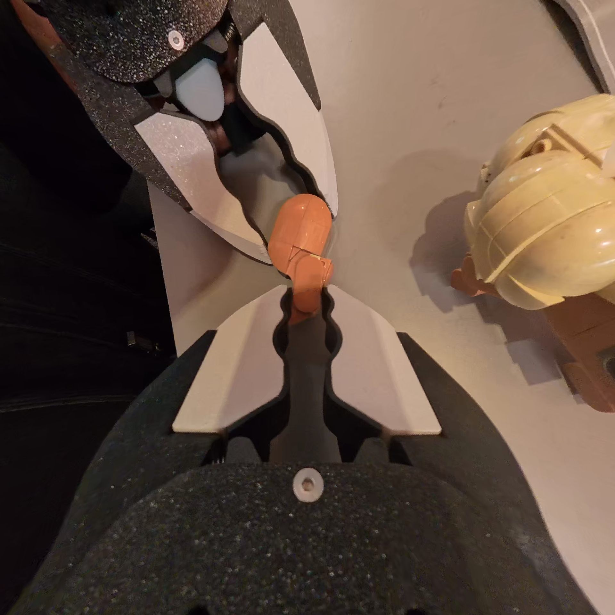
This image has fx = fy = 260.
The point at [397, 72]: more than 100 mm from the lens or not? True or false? True
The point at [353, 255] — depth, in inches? 6.6 in.
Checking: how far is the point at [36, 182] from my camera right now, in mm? It's about 168 mm away.
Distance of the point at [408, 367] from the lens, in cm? 8.1 cm from the camera.
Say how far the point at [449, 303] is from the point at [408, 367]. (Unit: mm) Best guess: 89 mm.
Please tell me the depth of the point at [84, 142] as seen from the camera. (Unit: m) Depth: 0.201 m.
